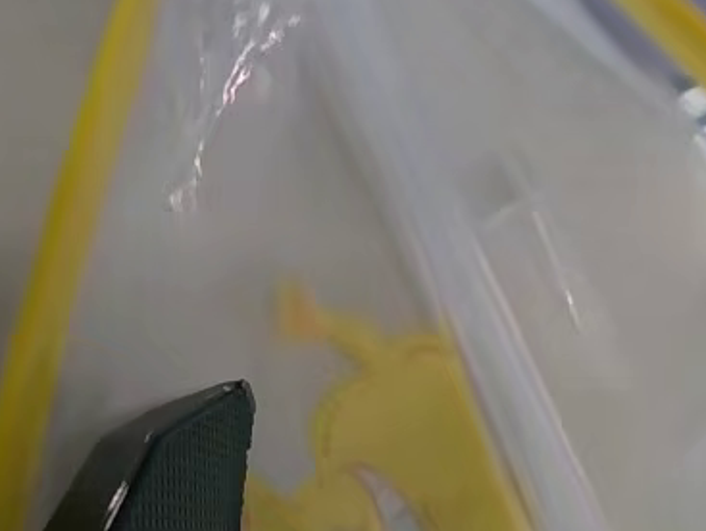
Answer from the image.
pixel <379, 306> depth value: 16.9 cm
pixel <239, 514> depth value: 9.8 cm
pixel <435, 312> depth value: 18.2 cm
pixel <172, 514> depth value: 7.8 cm
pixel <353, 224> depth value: 17.5 cm
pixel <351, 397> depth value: 15.0 cm
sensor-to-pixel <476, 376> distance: 18.4 cm
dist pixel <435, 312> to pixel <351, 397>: 4.0 cm
